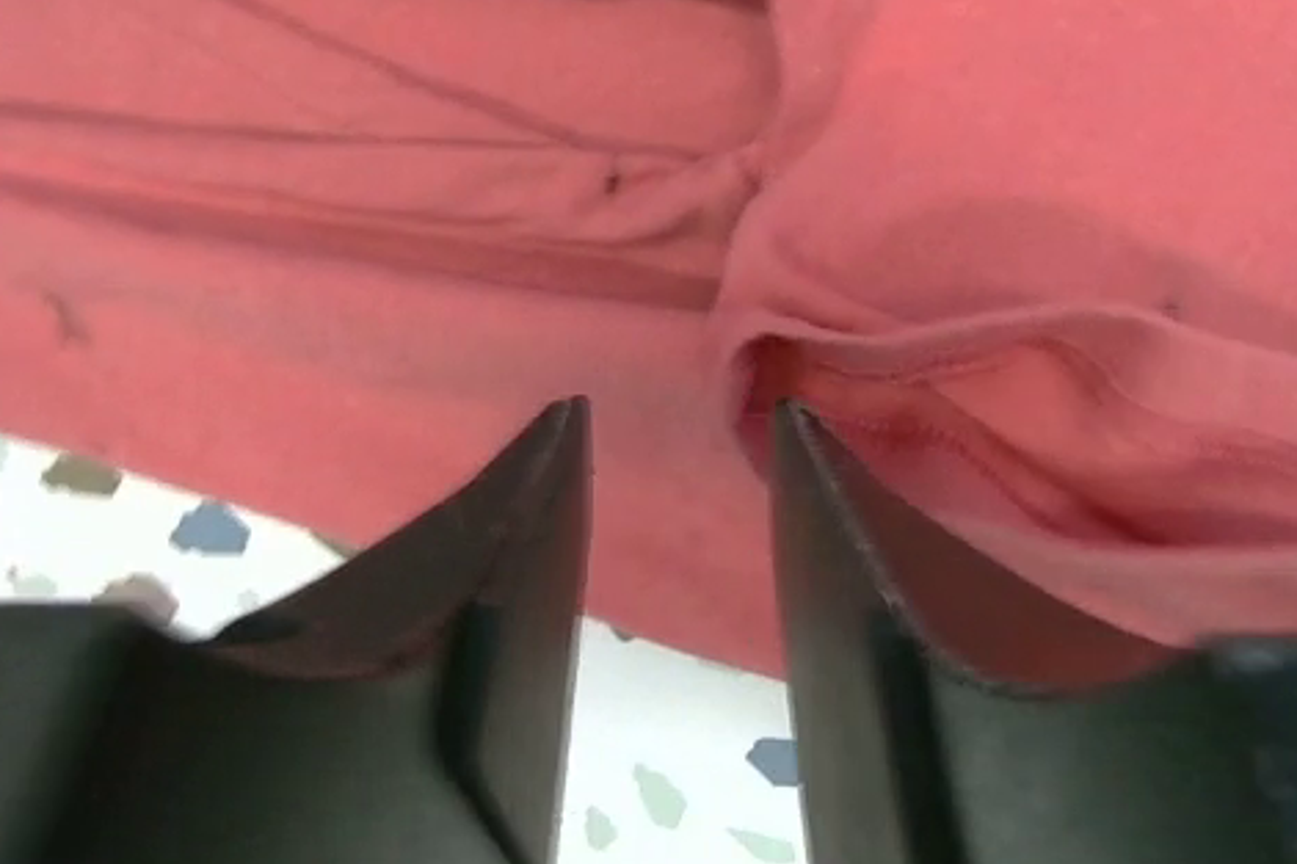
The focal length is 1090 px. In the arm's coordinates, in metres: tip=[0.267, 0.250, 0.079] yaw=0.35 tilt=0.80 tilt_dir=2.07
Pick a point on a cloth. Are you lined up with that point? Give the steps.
Cloth: at (343, 48)
Where the gripper would land, going straight down: (724, 371)
Gap right in the image ≈ -0.078 m
Gap up in the image ≈ 0.063 m
Image right, in the arm's axes = (cos(yaw), sin(yaw)) = (cos(0.35), sin(0.35)) = (0.939, 0.343)
Image up, in the arm's axes = (-sin(yaw), cos(yaw)) = (-0.343, 0.939)
Move = gap right · image right + gap up · image up = -0.078 · (0.939, 0.343) + 0.063 · (-0.343, 0.939) = (-0.095, 0.032) m
Target = tip + move = (0.267, 0.250) + (-0.095, 0.032) = (0.172, 0.282) m
Distance to move = √((-0.095)² + 0.032²) = 0.100 m
Lined up (within 0.02 m)? 0.100 ≥ 0.02, so no
